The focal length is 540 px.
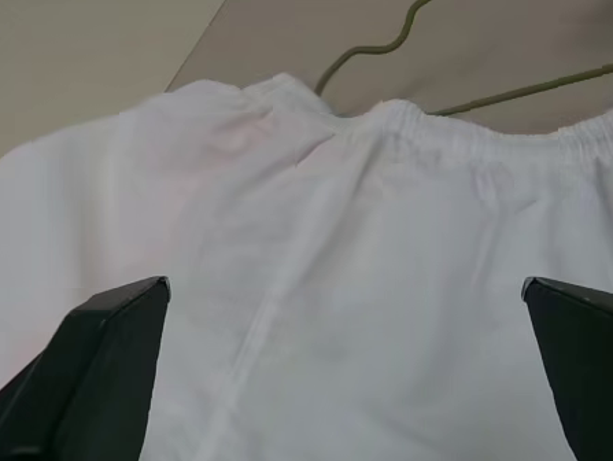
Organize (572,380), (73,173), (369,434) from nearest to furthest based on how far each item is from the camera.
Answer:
(572,380)
(369,434)
(73,173)

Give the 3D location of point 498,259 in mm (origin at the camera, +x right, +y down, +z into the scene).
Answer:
(79, 12, 224)

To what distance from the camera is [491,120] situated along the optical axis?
1.013ft

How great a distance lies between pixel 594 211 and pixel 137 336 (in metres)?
0.211

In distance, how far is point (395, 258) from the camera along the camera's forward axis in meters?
0.230

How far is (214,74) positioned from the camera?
404 mm

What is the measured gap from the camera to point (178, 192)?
282mm

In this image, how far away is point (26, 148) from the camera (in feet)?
1.066

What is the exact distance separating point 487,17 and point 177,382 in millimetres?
327

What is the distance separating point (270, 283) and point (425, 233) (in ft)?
0.230

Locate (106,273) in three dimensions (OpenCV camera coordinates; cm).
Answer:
(-9.7, 2.1, 25.7)

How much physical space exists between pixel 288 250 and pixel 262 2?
1.037 ft

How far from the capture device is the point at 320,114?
306 millimetres

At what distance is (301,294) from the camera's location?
0.224 m

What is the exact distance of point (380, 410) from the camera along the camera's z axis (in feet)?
0.626

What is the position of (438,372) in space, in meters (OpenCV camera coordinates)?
(0.048, 0.053, 0.197)

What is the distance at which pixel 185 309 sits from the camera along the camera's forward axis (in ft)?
0.749

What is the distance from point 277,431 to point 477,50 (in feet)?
0.929

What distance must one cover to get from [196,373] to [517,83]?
252mm

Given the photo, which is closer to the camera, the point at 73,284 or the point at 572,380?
the point at 572,380

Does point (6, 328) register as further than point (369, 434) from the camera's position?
Yes

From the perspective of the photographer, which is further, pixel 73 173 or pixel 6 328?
pixel 73 173

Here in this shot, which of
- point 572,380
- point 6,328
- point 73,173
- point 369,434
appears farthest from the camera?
point 73,173
